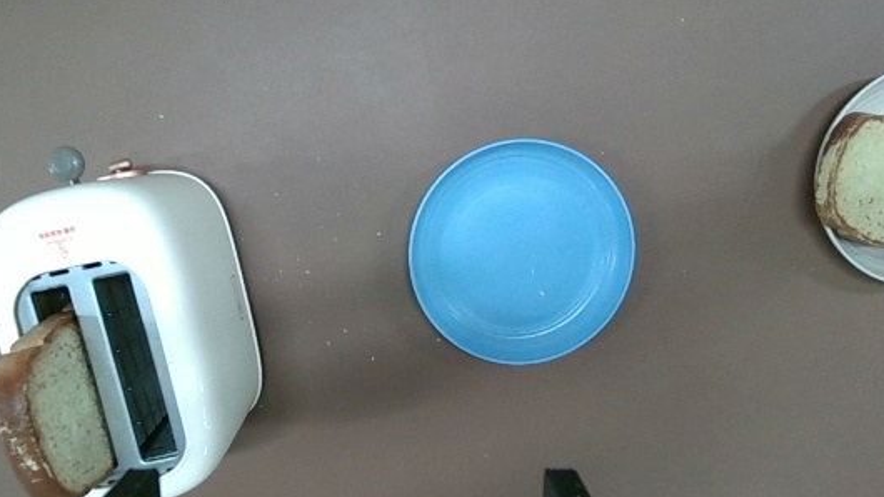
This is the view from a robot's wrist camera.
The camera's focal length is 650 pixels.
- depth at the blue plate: 58 cm.
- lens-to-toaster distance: 44 cm.
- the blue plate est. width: 20 cm.
